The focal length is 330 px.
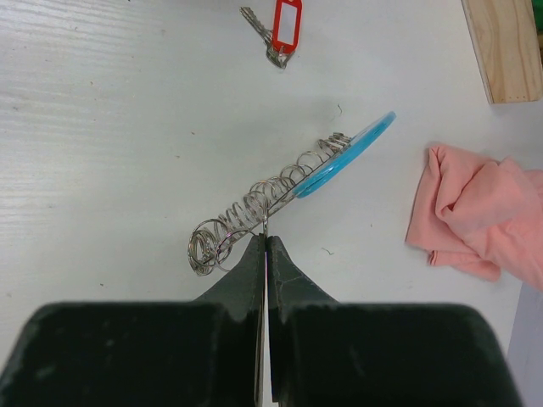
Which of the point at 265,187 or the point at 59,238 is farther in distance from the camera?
the point at 265,187

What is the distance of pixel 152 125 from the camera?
0.758ft

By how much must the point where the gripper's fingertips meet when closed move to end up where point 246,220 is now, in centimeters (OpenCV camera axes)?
(-1.9, -0.3, 12.8)

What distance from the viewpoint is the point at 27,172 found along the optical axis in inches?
8.04

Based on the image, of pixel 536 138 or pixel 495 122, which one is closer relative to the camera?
pixel 495 122

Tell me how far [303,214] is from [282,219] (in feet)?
0.073

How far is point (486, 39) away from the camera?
34.6 cm

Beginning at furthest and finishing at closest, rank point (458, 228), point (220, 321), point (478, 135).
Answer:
point (478, 135) → point (458, 228) → point (220, 321)

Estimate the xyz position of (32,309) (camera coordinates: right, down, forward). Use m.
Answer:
(-0.161, 0.071, 0.222)

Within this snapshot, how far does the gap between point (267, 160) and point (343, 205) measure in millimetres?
94

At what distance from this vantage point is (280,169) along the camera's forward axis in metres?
0.283

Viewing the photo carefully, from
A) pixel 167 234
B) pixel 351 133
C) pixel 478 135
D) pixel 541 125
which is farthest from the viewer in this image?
pixel 541 125

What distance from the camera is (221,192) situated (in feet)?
0.864

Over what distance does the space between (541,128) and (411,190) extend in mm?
255

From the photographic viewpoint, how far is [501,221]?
0.350m

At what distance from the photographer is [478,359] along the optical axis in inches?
1.22

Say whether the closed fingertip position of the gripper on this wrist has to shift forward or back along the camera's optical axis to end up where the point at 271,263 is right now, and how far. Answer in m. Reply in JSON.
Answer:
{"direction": "back", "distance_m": 0.040}

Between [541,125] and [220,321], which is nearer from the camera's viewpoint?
[220,321]

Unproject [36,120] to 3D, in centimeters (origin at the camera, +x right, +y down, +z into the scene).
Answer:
(-14.4, -5.1, 20.1)

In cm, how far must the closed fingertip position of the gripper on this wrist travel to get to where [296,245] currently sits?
16.0

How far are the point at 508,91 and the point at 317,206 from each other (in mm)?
262

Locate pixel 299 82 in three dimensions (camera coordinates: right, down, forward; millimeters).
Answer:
(23, -102, 275)

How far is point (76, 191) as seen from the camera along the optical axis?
0.218 meters

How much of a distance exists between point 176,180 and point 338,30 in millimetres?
188

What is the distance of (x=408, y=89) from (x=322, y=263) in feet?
0.636

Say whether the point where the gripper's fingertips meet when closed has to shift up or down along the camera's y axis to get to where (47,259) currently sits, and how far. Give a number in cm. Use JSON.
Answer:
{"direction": "down", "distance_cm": 1.9}

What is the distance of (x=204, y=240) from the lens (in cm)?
25.8
